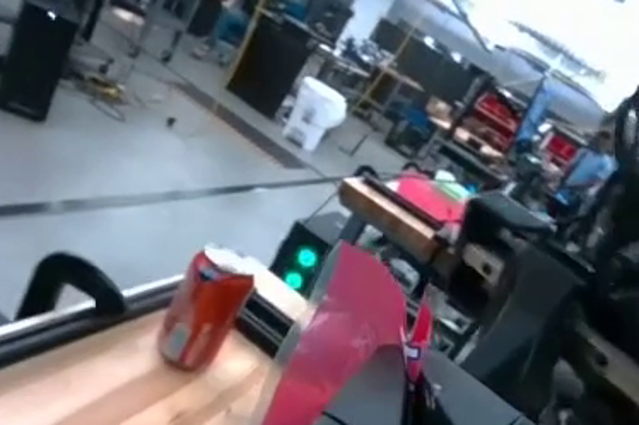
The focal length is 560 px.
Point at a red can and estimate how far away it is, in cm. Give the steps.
Location: (205, 309)
Edges: (177, 368), (235, 253)
Size in the image = sqrt((235 - 177)**2 + (368 - 253)**2) = 129 px
Actual size ~ 13.2 cm
Depth = focal length * actual size / size in the image = 560 * 13.2 / 129 = 57.3 cm
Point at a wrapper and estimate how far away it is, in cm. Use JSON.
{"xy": [330, 350], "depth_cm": 11.1}
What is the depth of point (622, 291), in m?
0.200
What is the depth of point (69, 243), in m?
2.203
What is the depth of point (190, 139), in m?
4.035
